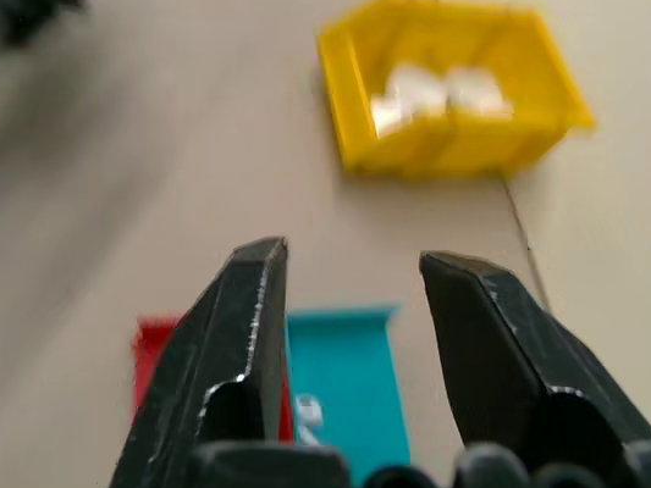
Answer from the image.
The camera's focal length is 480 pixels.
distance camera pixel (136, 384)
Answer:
0.247 metres
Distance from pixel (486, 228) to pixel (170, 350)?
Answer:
0.323 metres
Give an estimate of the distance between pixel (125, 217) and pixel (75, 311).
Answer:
0.061 metres
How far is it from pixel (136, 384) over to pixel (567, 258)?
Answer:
0.310 metres
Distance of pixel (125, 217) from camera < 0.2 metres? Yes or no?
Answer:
No
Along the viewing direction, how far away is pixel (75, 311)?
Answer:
0.257 metres
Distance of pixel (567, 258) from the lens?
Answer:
0.363 metres
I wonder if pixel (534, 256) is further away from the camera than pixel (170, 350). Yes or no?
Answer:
Yes
